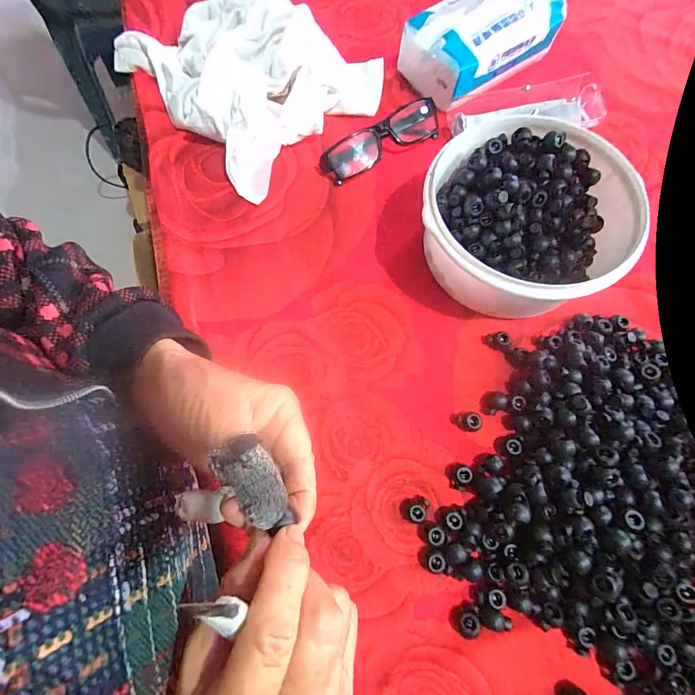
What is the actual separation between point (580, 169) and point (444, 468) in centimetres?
27.3

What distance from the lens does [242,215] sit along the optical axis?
0.356m

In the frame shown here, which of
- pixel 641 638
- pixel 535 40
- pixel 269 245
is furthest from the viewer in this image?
pixel 535 40

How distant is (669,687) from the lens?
222 millimetres

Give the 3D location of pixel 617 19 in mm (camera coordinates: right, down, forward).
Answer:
(345, -419, 458)

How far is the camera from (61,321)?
231mm

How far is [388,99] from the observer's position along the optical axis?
41.9 centimetres

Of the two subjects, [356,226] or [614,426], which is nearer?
[614,426]

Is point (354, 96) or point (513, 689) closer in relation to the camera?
point (513, 689)

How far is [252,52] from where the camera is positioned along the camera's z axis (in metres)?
0.380

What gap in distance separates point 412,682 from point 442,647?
2.8 centimetres

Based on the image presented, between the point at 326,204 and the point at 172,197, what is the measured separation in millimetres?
155

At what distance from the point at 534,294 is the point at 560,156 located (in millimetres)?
138

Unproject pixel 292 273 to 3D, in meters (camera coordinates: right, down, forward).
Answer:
(-0.052, -0.070, 0.339)

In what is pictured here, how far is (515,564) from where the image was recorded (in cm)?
24.3

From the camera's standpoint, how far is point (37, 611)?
0.475ft

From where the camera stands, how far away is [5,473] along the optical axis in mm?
152

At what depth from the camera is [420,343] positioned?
317 millimetres

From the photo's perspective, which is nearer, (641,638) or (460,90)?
(641,638)

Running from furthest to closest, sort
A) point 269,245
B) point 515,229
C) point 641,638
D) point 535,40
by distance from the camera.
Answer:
point 535,40
point 269,245
point 515,229
point 641,638

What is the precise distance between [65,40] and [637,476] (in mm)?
1203

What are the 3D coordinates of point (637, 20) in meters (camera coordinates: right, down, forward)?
(0.373, -0.420, 0.461)

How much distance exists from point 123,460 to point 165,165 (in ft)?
1.015
